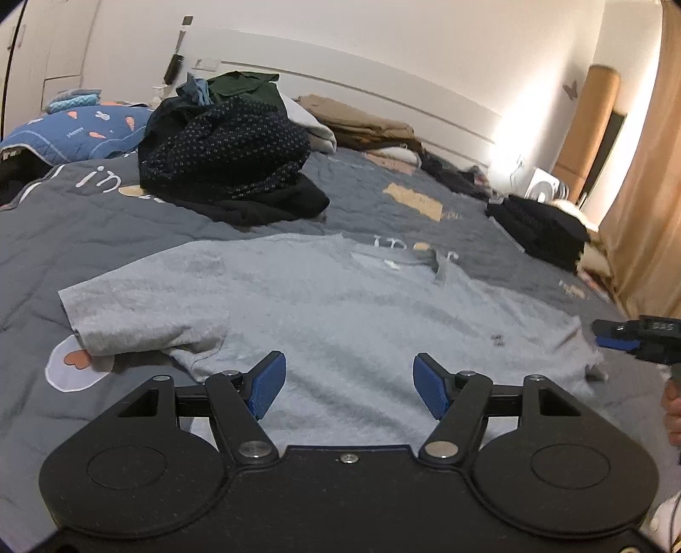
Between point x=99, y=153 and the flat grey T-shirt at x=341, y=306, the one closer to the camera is the flat grey T-shirt at x=341, y=306.
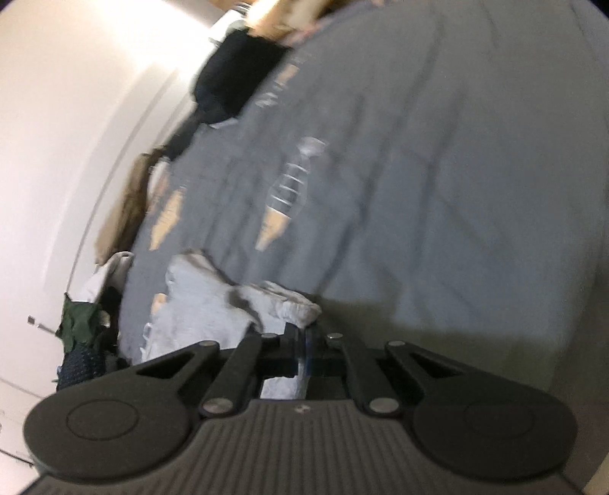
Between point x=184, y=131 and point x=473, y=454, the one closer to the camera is point x=473, y=454.
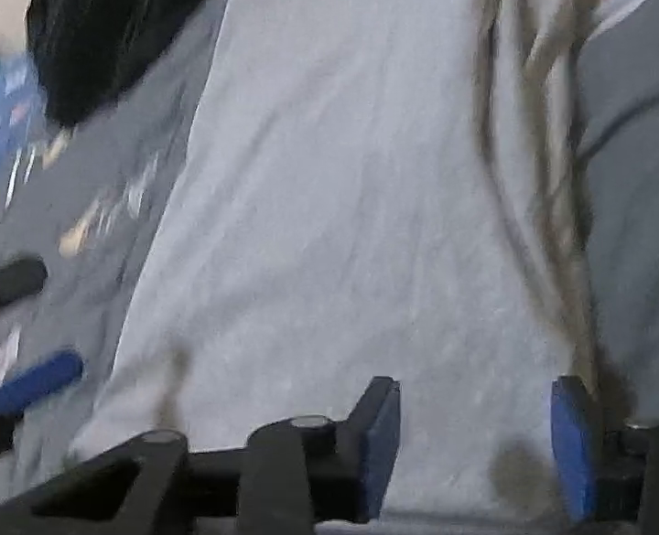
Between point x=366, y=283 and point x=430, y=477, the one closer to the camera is point x=430, y=477.
